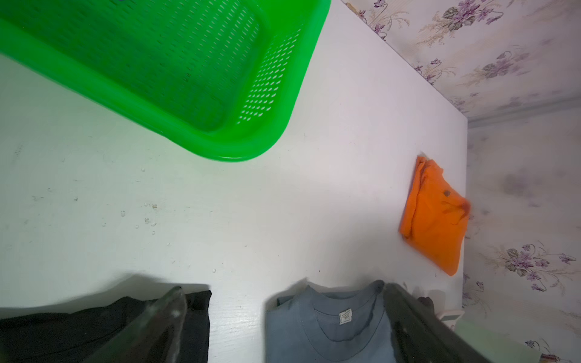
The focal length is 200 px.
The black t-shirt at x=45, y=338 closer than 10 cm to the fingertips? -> No
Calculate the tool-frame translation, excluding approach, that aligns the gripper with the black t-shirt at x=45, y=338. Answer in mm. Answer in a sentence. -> To center the black t-shirt at x=45, y=338 on the tool axis, the gripper moves 195 mm left and 94 mm down.
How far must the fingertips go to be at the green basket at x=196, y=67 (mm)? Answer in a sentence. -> Distance from the claw tips to the green basket at x=196, y=67 is estimated at 251 mm.
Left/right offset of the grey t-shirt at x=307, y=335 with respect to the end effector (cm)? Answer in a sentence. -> In the left-right direction, the grey t-shirt at x=307, y=335 is displaced from the claw by 3.0 cm right.
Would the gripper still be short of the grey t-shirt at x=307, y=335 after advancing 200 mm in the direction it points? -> No
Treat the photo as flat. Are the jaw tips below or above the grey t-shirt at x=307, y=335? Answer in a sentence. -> The jaw tips appear above the grey t-shirt at x=307, y=335 in the photo.
